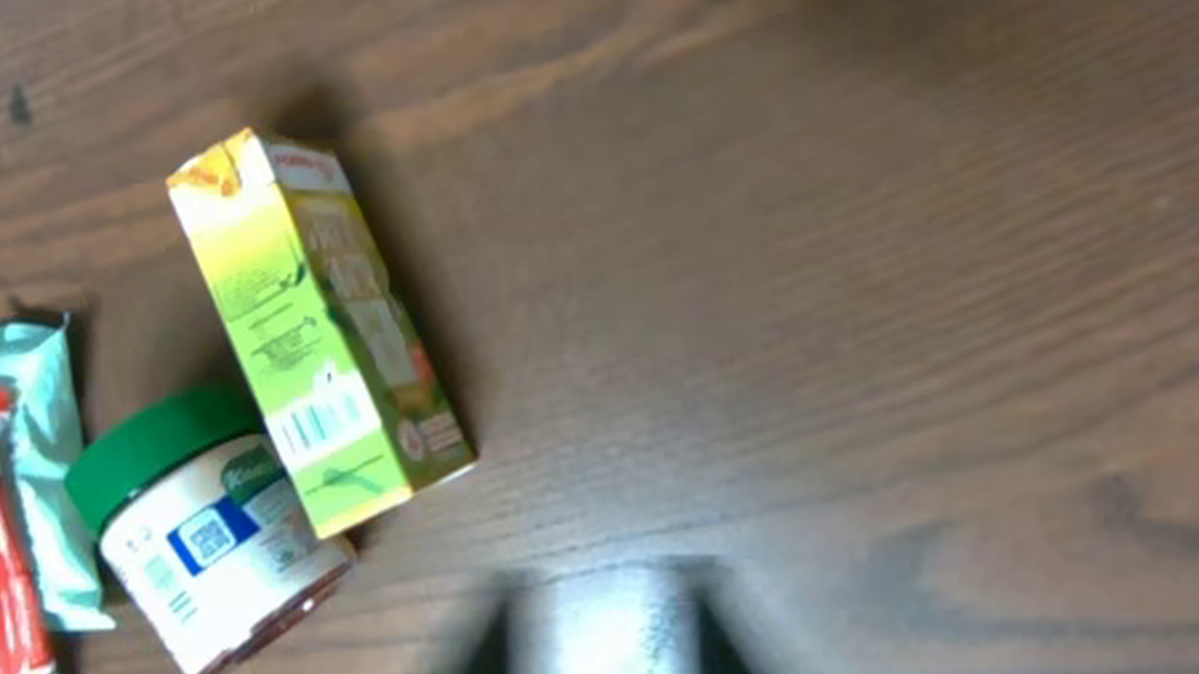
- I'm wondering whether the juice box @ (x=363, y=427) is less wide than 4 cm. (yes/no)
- No.
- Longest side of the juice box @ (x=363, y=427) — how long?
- 13.0 cm.
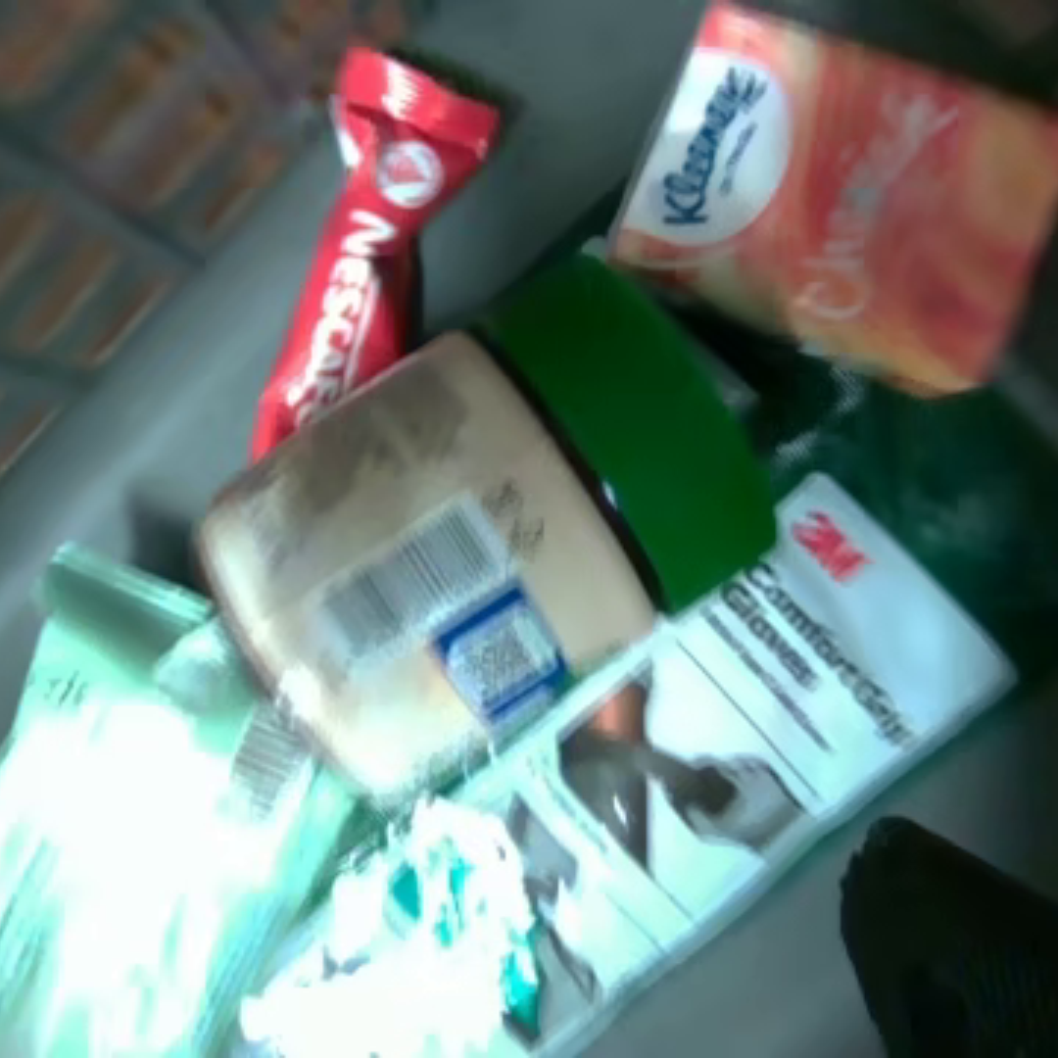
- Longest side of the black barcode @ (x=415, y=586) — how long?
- 3.0 cm.
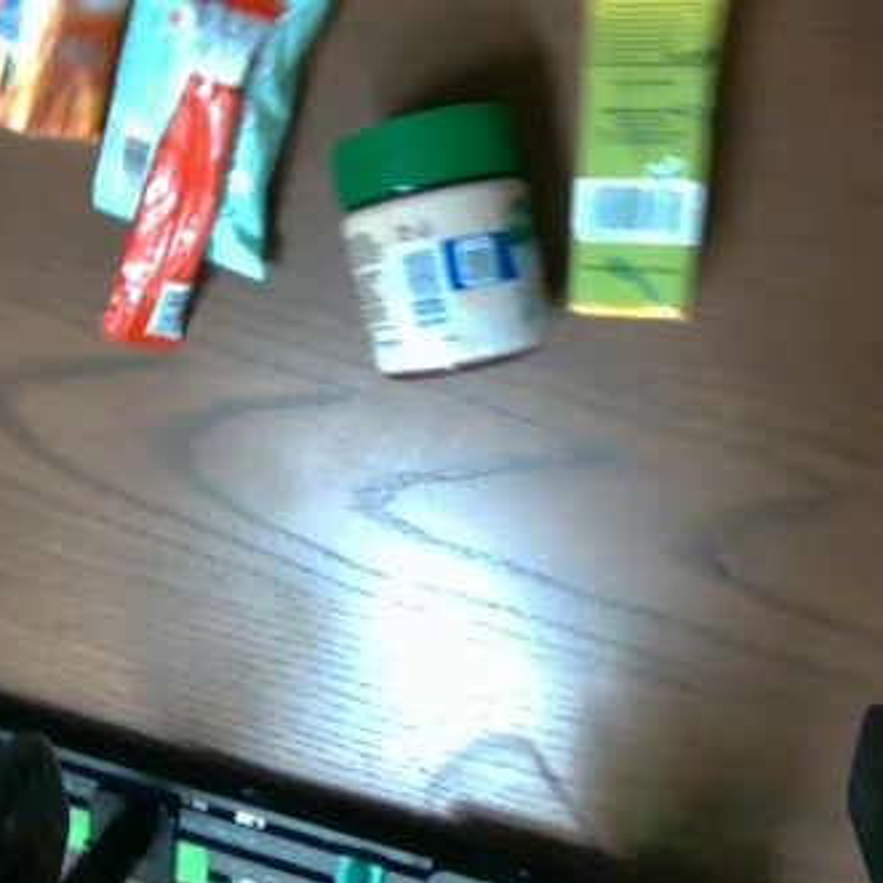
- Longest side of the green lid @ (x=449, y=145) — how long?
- 6.1 cm.
